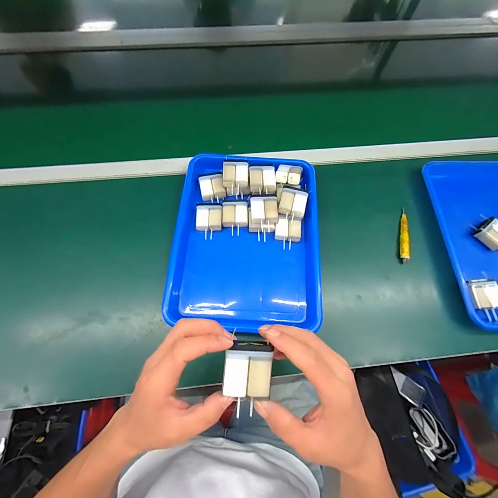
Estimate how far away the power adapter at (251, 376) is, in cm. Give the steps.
Edges: (246, 335), (238, 418)
True size across the line of sight ≈ 8.4 cm
Size in the image = √((246 - 238)² + (418 - 335)²) = 83 px
Focal length ≈ 240 px
Depth = focal length × true size / size in the image = 240 × 8.4 / 83 = 24.3 cm
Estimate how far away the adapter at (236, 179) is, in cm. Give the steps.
Edges: (236, 161), (236, 197)
True size across the line of sight ≈ 6.7 cm
Size in the image = 197 - 161 = 36 px
Depth = focal length × true size / size in the image = 240 × 6.7 / 36 = 44.7 cm
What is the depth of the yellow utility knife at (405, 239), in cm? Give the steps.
Edges: (403, 209), (403, 262)
True size across the line of sight ≈ 10.2 cm
Size in the image = 262 - 209 = 53 px
Depth = focal length × true size / size in the image = 240 × 10.2 / 53 = 46.2 cm
